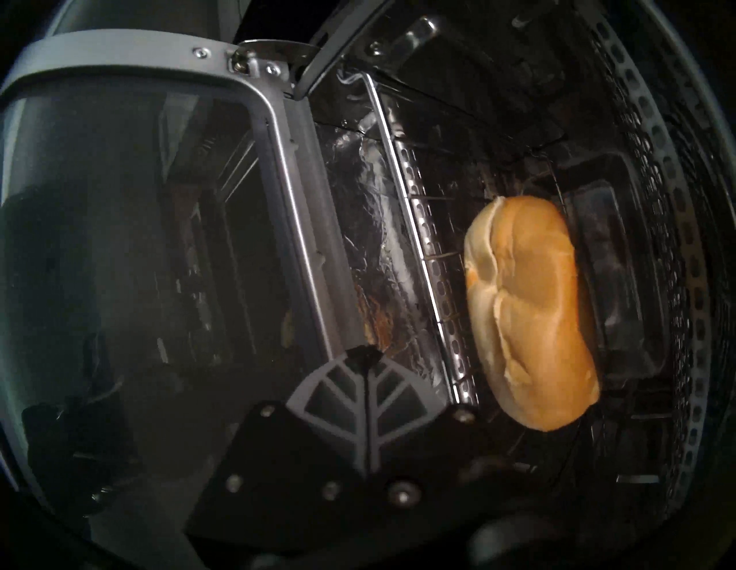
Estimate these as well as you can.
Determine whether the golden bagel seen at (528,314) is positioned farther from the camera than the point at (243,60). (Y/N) N.
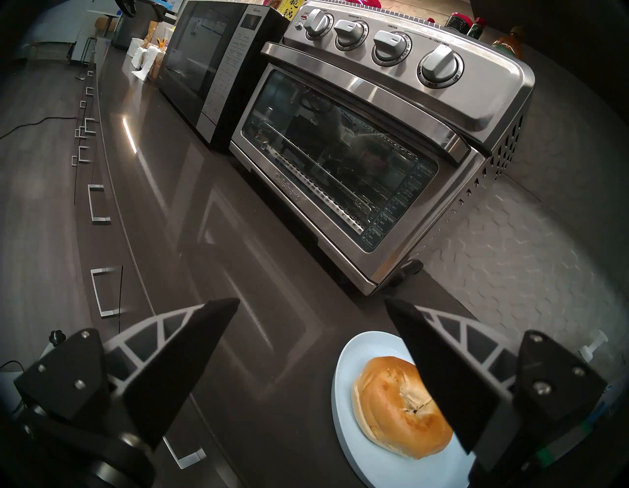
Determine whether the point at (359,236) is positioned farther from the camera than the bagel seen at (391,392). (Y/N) Y.
